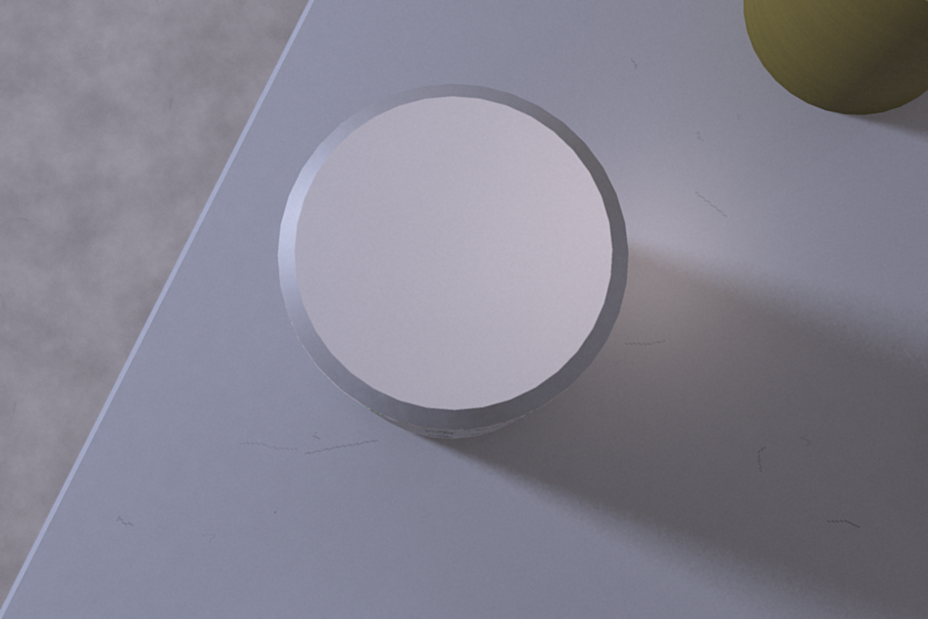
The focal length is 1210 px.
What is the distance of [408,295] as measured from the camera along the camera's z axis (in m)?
0.249

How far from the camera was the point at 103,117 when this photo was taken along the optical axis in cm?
126.4

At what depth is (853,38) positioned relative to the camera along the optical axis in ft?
1.044

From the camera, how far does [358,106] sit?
36.7 centimetres

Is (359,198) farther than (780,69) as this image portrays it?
No

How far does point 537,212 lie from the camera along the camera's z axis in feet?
0.826

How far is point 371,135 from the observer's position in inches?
9.97

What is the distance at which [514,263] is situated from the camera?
25.0 centimetres

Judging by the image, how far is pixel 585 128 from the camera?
367 millimetres

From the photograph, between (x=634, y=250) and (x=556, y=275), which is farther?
(x=634, y=250)

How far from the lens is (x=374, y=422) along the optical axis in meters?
0.355

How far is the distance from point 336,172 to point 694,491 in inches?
6.36

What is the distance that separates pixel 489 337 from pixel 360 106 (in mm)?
141

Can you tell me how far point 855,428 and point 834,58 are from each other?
10.8 centimetres

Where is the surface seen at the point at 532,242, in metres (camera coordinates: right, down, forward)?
(0.014, -0.014, 0.251)

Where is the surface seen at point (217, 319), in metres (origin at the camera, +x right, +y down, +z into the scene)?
(-0.073, 0.003, 0.358)

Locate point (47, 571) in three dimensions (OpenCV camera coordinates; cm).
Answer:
(-12.0, 7.6, 34.9)

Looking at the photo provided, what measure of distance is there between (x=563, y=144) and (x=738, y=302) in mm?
128

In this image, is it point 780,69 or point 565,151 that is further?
point 780,69

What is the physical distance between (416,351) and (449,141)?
0.146ft

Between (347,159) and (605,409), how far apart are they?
13.8 centimetres
